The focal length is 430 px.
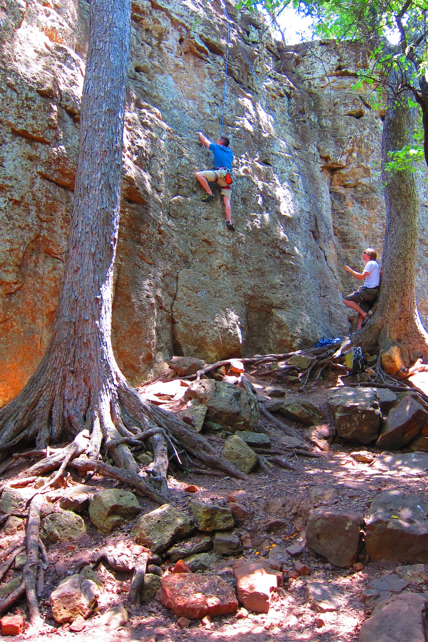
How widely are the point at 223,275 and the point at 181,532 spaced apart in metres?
5.18

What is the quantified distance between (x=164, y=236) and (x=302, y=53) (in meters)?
8.34

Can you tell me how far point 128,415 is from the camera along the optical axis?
4445 millimetres

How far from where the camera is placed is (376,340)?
7.37 m

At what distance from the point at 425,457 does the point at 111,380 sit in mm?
3462

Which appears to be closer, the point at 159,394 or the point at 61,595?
the point at 61,595

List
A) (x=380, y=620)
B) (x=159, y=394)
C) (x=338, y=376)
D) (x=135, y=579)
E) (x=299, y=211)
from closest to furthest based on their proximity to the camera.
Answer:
1. (x=380, y=620)
2. (x=135, y=579)
3. (x=159, y=394)
4. (x=338, y=376)
5. (x=299, y=211)

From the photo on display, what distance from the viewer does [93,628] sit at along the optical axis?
2543mm

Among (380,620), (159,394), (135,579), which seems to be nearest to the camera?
(380,620)

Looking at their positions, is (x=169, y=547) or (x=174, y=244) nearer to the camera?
(x=169, y=547)

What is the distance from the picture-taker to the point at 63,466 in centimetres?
364

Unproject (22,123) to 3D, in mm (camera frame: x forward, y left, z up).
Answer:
(5793, 2562, 2639)

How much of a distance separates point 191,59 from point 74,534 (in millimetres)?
8948

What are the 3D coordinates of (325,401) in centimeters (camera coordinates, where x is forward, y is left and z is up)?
(638, -164, -119)

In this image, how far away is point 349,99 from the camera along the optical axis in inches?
454

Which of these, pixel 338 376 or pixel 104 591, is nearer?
pixel 104 591

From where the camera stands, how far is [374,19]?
735cm

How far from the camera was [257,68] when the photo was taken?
413 inches

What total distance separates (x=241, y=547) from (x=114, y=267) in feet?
14.0

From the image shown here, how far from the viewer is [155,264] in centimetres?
694

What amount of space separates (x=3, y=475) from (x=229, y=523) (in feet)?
6.62

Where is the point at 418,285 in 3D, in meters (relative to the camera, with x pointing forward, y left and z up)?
(10.88, -5.15, 0.89)

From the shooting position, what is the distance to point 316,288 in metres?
9.05
